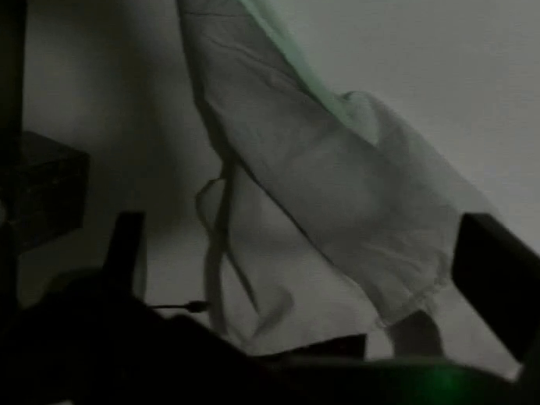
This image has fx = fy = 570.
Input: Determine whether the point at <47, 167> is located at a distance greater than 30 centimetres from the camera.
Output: yes
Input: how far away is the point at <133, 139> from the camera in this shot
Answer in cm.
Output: 70.9 centimetres
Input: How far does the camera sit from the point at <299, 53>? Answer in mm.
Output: 582 millimetres
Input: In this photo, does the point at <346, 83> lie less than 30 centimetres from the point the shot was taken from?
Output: no
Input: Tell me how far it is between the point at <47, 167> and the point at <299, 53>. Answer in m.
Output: 0.348 metres
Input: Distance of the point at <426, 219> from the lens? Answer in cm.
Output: 57.3 centimetres
